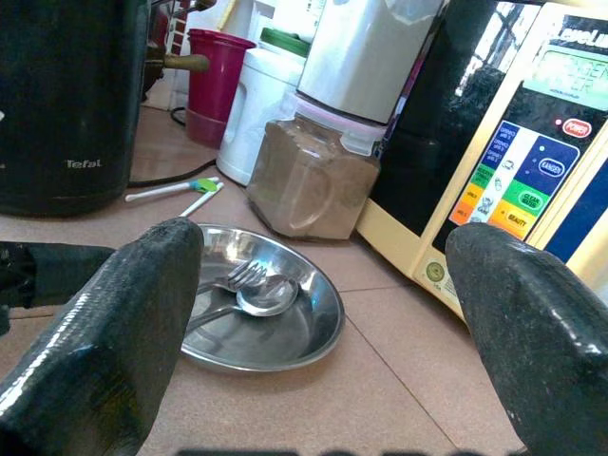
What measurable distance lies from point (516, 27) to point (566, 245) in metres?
0.190

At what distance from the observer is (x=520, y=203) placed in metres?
0.316

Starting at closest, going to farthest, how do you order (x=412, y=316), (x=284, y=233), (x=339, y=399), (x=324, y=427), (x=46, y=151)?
(x=324, y=427), (x=339, y=399), (x=46, y=151), (x=412, y=316), (x=284, y=233)

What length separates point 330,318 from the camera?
288 millimetres

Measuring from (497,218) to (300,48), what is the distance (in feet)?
0.977

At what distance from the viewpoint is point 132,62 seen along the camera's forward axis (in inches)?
12.24

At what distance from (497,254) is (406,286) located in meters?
0.359

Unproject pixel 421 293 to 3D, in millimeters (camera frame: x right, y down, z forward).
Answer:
(132, 79, 422)

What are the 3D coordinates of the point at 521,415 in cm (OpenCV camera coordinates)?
(4.2, 3.7, 7.2)

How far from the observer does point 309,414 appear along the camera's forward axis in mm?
236

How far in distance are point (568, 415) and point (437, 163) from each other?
13.47 inches

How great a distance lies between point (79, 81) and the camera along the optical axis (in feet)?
0.928

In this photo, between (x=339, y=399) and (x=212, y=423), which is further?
(x=339, y=399)

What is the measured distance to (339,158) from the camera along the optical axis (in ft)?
1.265

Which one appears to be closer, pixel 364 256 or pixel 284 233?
pixel 284 233

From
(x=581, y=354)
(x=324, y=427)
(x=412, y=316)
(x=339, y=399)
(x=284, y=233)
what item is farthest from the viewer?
(x=284, y=233)

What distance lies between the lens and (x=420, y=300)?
0.406 meters

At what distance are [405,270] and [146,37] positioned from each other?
0.327m

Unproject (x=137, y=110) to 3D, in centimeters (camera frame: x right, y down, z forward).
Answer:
(-14.7, -9.9, 33.9)

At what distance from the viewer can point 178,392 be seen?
21.8cm

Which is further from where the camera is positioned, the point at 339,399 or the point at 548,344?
the point at 339,399

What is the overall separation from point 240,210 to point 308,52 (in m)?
0.195

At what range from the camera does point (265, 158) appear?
44.0cm
